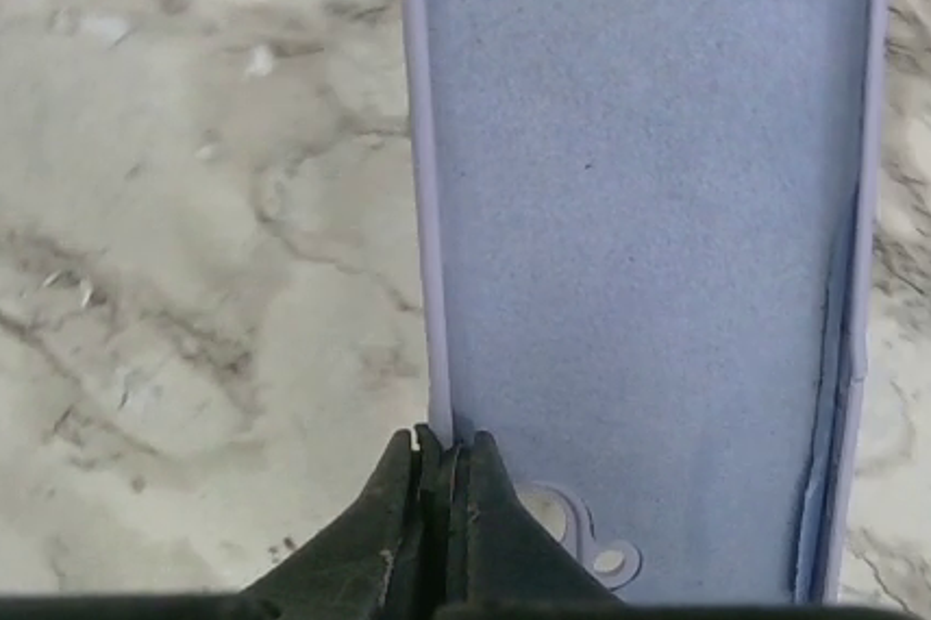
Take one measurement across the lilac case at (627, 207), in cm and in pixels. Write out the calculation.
Actual size: about 7.2 cm
Opposite edges: (418, 207), (871, 207)
Size in pixels = 871 - 418 = 453 px
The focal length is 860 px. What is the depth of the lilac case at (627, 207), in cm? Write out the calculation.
Distance = focal length * actual size / size in pixels = 860 * 7.2 / 453 = 13.7 cm
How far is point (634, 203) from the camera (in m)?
0.136
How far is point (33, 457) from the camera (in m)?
0.231
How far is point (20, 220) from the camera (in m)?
0.224
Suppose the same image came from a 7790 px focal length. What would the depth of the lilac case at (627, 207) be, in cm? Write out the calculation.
Distance = focal length * actual size / size in pixels = 7790 * 7.2 / 453 = 123.8 cm
